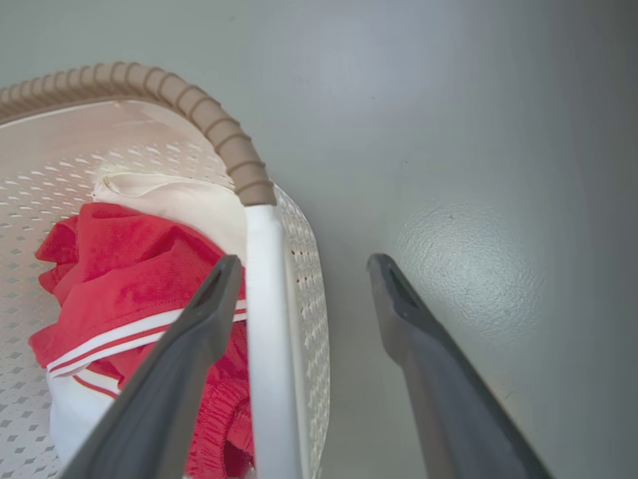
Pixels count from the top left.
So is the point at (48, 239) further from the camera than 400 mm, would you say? no
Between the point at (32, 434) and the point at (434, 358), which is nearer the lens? the point at (434, 358)
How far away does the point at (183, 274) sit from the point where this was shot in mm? 179 mm
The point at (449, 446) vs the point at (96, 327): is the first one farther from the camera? no
